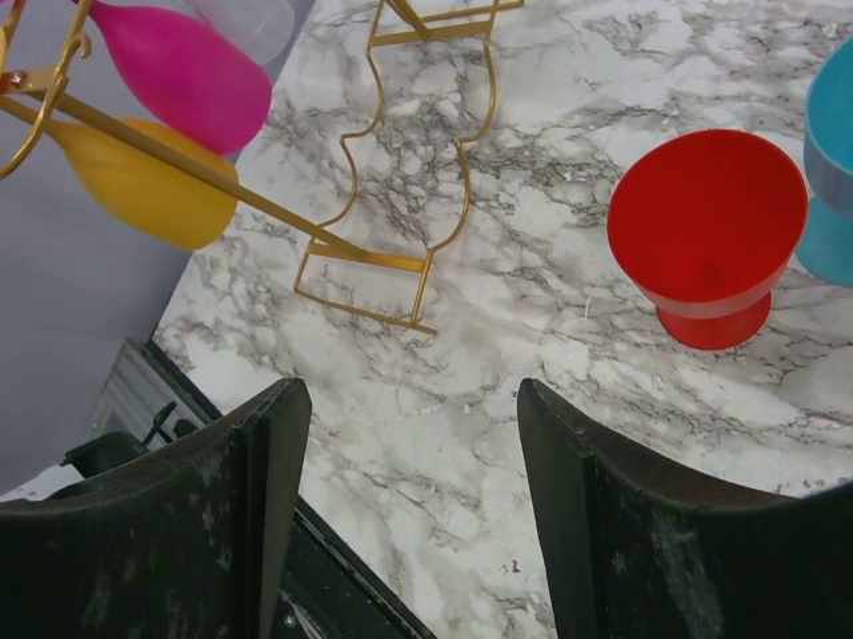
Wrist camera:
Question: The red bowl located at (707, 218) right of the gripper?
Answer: Yes

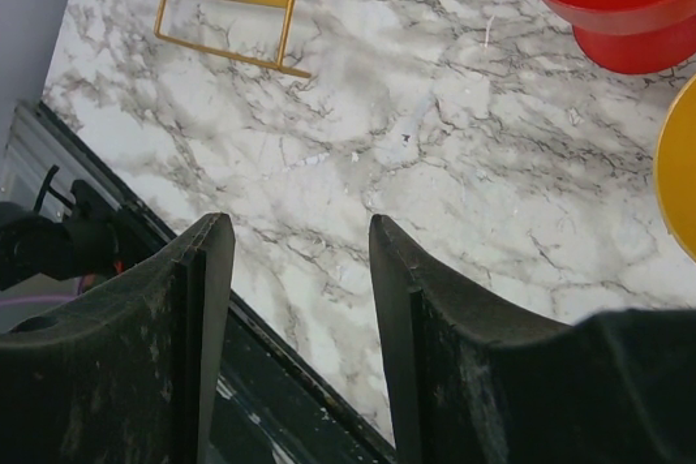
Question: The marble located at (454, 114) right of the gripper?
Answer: Yes

